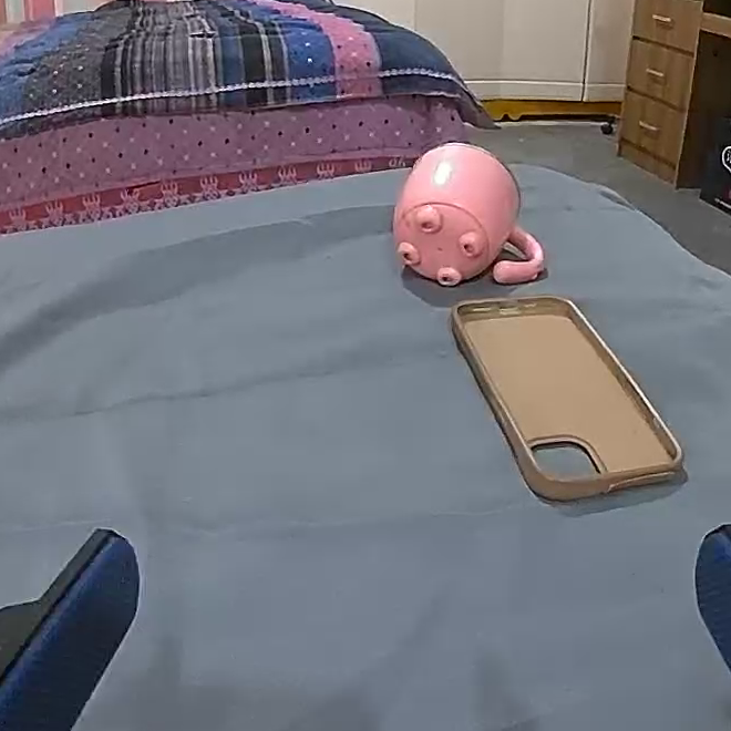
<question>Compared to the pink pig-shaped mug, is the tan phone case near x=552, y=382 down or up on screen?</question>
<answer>down</answer>
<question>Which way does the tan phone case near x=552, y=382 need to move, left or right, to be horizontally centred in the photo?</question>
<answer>left</answer>
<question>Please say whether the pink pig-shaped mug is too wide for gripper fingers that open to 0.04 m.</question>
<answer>yes</answer>
